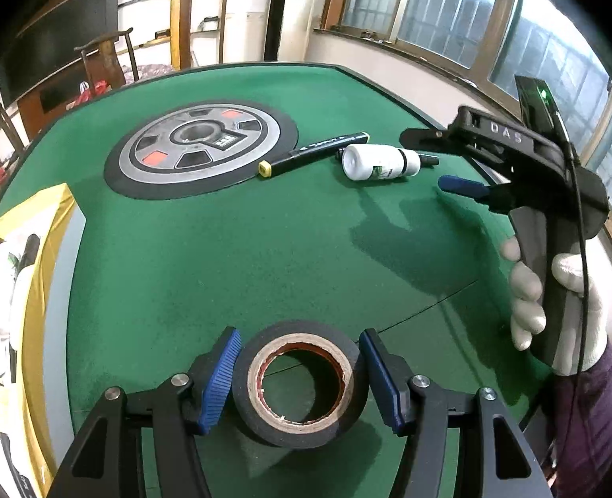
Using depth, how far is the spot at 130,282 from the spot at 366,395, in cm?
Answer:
15.3
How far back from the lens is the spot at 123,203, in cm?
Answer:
16.7
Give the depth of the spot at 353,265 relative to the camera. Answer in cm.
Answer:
16.3
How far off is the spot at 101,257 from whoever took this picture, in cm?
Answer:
13.4
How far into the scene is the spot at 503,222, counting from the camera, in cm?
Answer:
24.5
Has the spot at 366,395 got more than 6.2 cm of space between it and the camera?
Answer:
Yes
